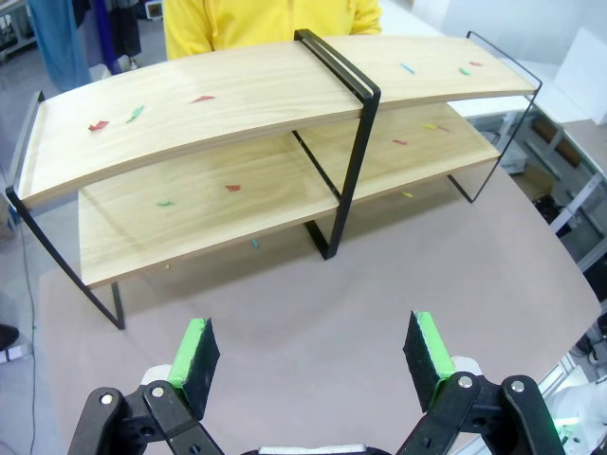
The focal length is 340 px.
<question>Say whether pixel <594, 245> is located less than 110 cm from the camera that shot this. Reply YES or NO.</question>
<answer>NO.</answer>
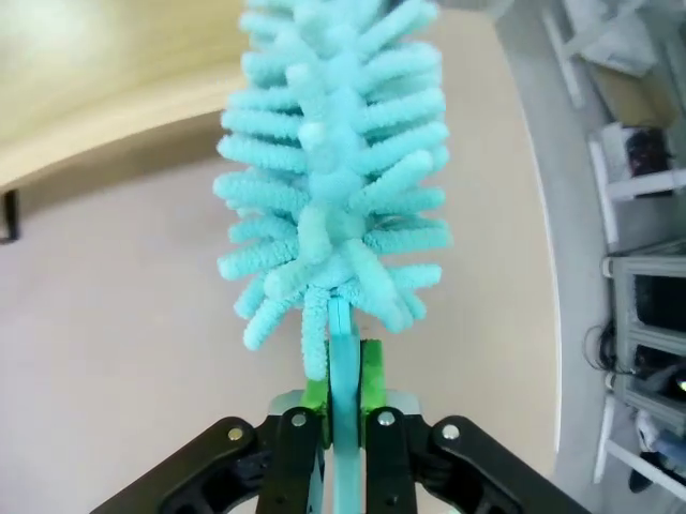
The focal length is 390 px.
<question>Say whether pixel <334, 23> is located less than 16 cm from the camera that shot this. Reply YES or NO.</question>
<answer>YES.</answer>
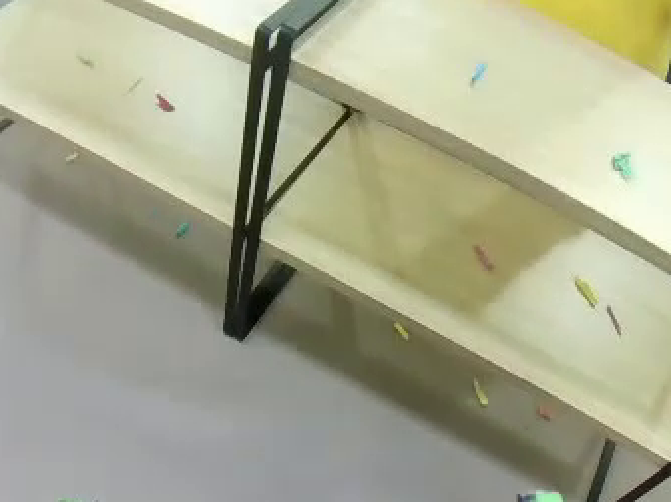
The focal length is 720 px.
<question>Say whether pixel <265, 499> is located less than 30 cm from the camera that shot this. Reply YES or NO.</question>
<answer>NO.</answer>
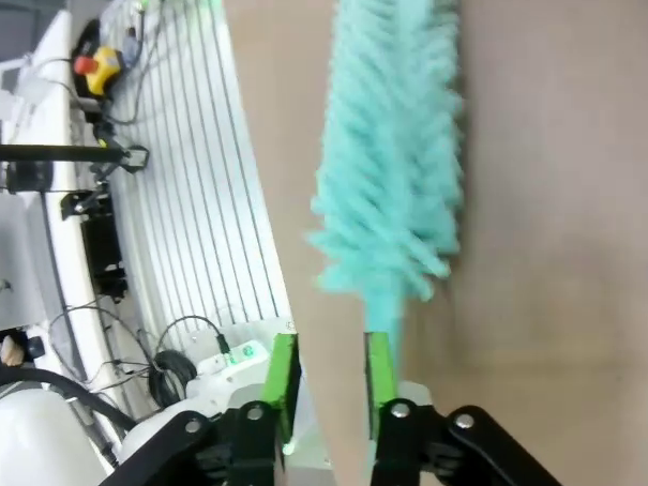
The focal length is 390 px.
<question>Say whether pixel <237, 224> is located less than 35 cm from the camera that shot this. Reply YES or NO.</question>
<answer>NO.</answer>
